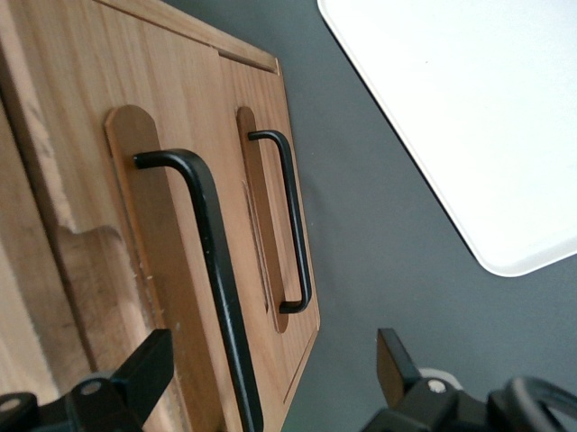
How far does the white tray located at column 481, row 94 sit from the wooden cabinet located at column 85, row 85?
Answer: I get 0.350 m.
